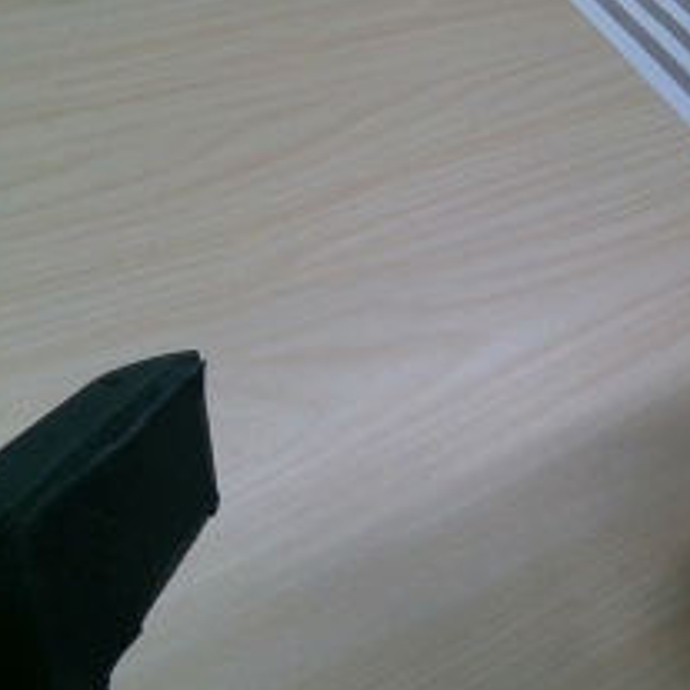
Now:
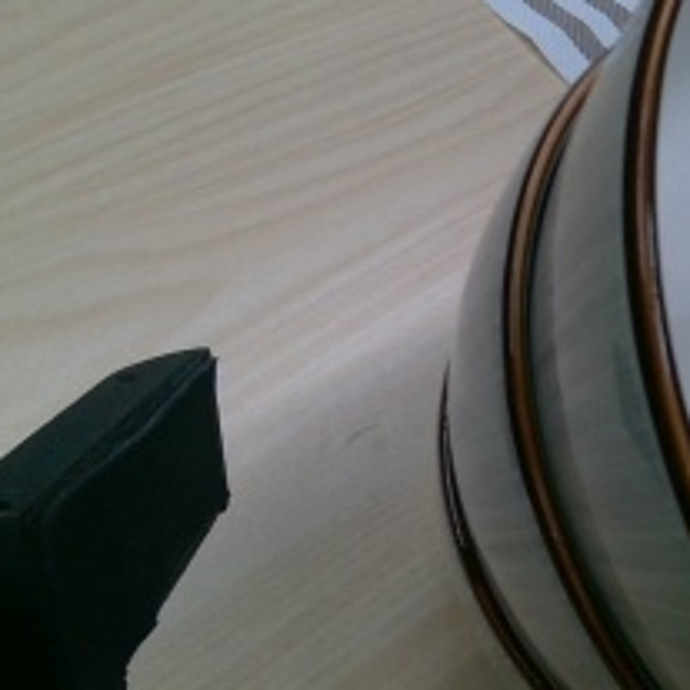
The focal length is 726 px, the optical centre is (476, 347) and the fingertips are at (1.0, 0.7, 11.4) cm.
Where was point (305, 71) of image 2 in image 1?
[540, 168]
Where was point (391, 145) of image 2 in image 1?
[613, 236]
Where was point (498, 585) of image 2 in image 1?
out of view
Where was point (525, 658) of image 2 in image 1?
out of view
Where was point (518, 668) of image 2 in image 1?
out of view
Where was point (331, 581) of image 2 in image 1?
[575, 587]
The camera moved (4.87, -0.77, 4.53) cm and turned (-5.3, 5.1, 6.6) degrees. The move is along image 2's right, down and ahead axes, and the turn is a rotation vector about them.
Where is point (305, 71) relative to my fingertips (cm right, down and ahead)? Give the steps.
Same point in image 1: (540, 168)
Lens distortion: small
Corrected for the turn = (540, 168) rotated by (5.3, -5.1, -6.6) degrees = (451, 93)
Shift in x = 451 − 305 = 146 px
Pixels from centre = 451 − 476 = -25 px
Depth = (focal length × move right − pixels from centre × move ahead) / shift = (726 × 4.87 − (-25) × 4.53) / 146 = (3535.62 − (-113.25)) / 146 = 3648.87 / 146 = 25.0 cm
Right of the camera = (x − centre x) × depth / focal length = (305 − 476) × 25.0 / 726 = -5.9 cm
Down from the camera = (y − centre y) × depth / focal length = (71 − 347) × 25.0 / 726 = -9.5 cm
From the fingertips = (right, down, depth) − fingertips = (-5.9, -9.5, 25.0) − (1.0, 0.7, 11.4) = (-6.9, -10.2, 13.6) cm
Between the fingers? no
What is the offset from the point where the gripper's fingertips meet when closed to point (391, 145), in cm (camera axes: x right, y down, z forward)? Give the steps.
Same point in image 1: (613, 236)
Lens distortion: small
Corrected for the turn = (613, 236) rotated by (5.3, -5.1, -6.6) degrees = (532, 156)
Shift in x = 532 − 391 = 141 px
Pixels from centre = 532 − 476 = 56 px
Depth = (focal length × move right − pixels from centre × move ahead) / shift = (726 × 4.87 − 56 × 4.53) / 141 = (3535.62 − 253.68) / 141 = 3281.94 / 141 = 23.3 cm
Right of the camera = (x − centre x) × depth / focal length = (391 − 476) × 23.3 / 726 = -2.7 cm
Down from the camera = (y − centre y) × depth / focal length = (145 − 347) × 23.3 / 726 = -6.5 cm
From the fingertips = (right, down, depth) − fingertips = (-2.7, -6.5, 23.3) − (1.0, 0.7, 11.4) = (-3.7, -7.2, 11.9) cm
Between the fingers? no
